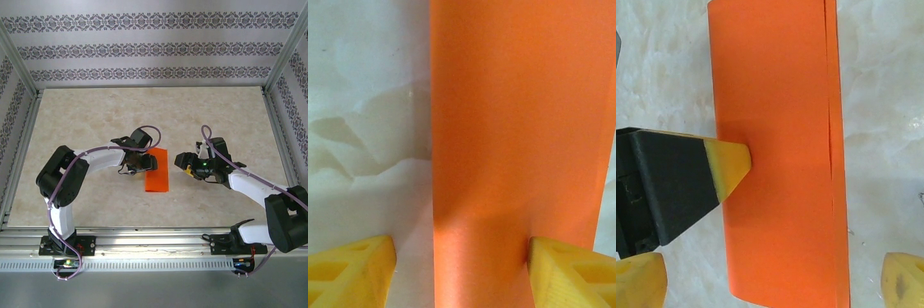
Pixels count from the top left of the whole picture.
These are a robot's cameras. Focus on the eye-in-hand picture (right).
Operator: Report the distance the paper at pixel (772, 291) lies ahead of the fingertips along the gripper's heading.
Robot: 8.4 centimeters in the pointing direction.
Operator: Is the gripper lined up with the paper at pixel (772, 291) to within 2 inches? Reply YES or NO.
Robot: NO
